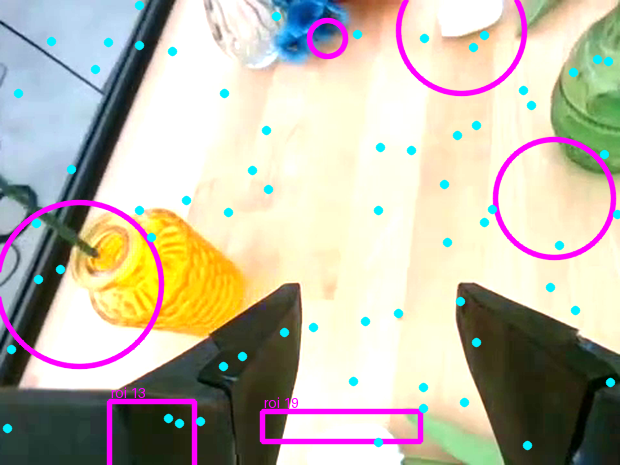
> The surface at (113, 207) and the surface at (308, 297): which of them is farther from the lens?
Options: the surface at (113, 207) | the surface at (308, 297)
the surface at (113, 207)
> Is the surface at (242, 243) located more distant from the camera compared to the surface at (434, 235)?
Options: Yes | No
Yes
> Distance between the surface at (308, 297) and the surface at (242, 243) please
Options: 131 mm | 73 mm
73 mm
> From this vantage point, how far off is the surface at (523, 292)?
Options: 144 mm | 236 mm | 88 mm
236 mm
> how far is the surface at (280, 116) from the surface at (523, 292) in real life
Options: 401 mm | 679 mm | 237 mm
237 mm
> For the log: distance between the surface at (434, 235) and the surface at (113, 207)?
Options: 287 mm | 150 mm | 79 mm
287 mm
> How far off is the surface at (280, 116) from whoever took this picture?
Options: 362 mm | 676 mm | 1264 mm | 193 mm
362 mm
